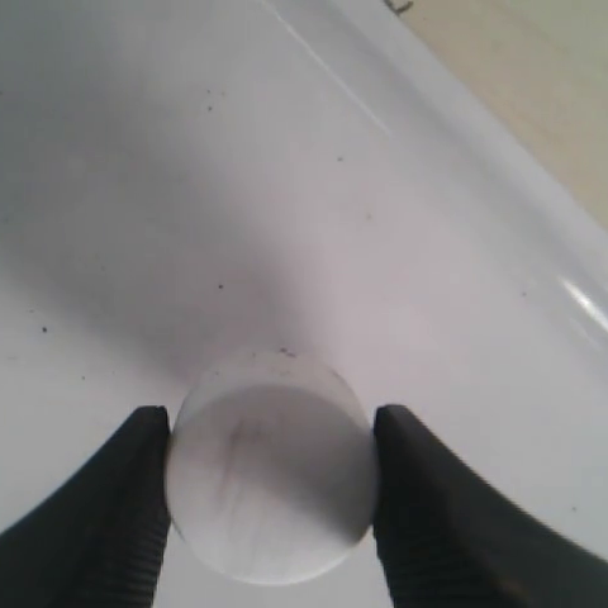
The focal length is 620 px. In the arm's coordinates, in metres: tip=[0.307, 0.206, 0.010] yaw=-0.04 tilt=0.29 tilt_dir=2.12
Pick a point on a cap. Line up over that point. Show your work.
Cap: pixel (270, 487)
Where the gripper would land: (273, 455)
Offset right in the picture ≈ 0.003 m
Offset up in the picture ≈ 0.004 m
Picture right, in the arm's axes = (cos(yaw), sin(yaw)) = (cos(-0.04), sin(-0.04)) = (0.999, -0.040)
Picture up, in the arm's axes = (-sin(yaw), cos(yaw)) = (0.040, 0.999)
Move = offset right · picture right + offset up · picture up = 0.003 · (0.999, -0.040) + 0.004 · (0.040, 0.999) = (0.003, 0.004) m
Target = tip + move = (0.307, 0.206) + (0.003, 0.004) = (0.310, 0.210) m
Length of the move = √(0.003² + 0.004²) = 0.005 m
Lined up already (within 0.02 m)? 0.005 < 0.02, so yes
